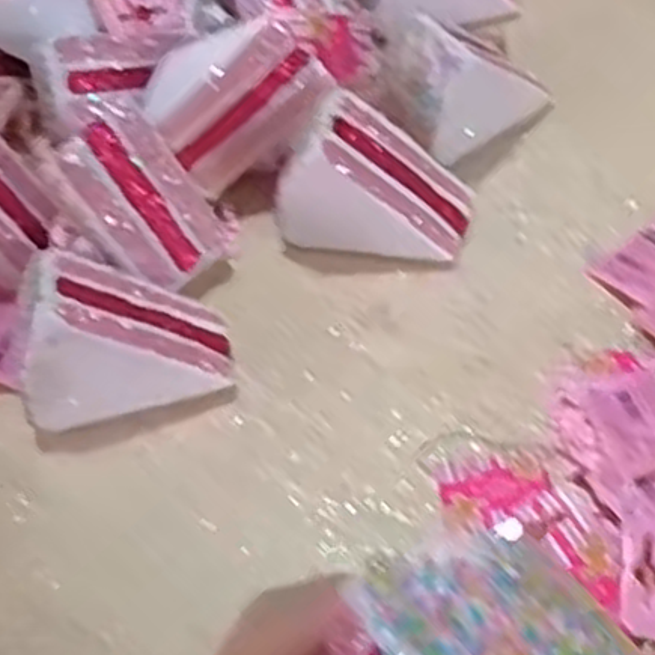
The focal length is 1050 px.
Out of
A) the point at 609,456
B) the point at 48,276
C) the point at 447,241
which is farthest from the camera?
the point at 447,241

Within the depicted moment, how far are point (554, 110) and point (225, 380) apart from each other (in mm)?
250

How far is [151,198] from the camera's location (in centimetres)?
49.6

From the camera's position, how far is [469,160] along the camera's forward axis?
0.56 m

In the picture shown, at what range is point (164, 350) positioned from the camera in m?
0.46

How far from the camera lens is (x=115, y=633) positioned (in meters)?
0.41

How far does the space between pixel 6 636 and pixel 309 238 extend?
229 mm

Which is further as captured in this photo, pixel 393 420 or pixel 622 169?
pixel 622 169

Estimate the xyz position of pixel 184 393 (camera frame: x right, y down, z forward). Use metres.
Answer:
(-0.063, 0.030, 0.471)

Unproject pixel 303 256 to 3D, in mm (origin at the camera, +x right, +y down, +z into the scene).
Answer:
(-11, -35, 524)

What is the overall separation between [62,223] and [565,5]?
13.36 inches

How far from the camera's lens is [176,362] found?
0.47 m

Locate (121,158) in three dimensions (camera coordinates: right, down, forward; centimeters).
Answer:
(-9.2, -7.5, 48.2)

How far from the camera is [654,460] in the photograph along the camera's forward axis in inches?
15.65

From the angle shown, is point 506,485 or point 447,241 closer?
point 506,485

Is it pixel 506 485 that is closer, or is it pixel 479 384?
pixel 506 485

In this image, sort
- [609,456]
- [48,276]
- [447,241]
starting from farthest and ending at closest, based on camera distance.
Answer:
[447,241] > [48,276] > [609,456]

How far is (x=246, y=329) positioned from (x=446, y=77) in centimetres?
16.2

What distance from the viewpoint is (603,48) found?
619 millimetres

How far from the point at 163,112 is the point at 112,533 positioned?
0.21 meters

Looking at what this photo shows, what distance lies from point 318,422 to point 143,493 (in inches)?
3.20

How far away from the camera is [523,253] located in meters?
0.51

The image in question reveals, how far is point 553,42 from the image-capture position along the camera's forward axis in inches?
24.46
